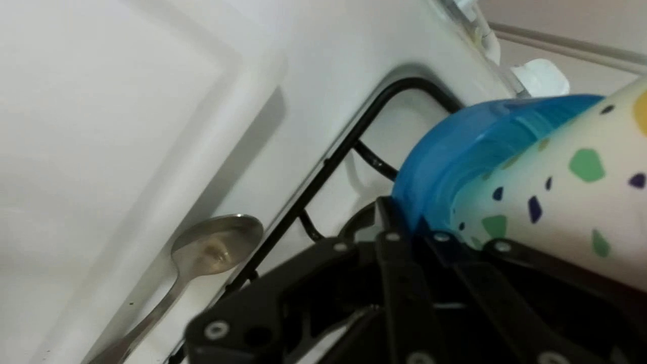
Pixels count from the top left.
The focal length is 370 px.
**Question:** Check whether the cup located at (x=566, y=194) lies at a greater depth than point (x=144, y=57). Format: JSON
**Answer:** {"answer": false}

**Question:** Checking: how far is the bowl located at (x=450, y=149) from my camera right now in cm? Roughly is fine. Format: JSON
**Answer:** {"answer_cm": 15}

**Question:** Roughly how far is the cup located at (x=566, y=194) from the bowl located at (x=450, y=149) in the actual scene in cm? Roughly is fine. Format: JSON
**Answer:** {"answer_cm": 5}

